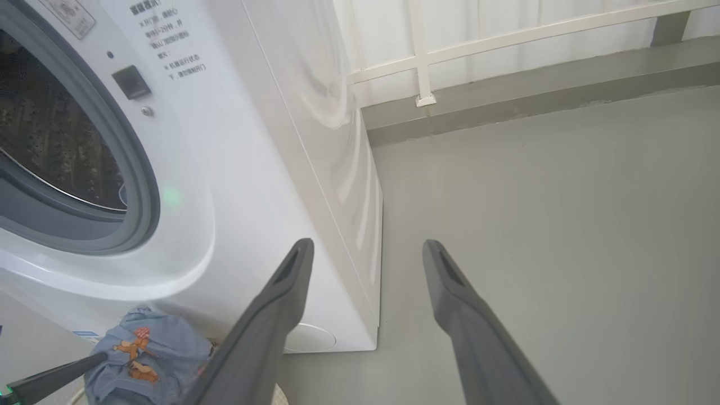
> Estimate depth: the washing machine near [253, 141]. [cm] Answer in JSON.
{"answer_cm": 21.9}
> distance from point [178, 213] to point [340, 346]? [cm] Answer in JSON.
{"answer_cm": 31.4}
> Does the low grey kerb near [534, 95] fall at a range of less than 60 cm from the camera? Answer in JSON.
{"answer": false}
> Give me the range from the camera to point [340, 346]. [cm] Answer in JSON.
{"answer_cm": 45.6}
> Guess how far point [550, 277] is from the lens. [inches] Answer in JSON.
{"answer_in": 19.6}
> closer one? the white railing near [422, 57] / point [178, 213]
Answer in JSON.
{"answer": "point [178, 213]"}
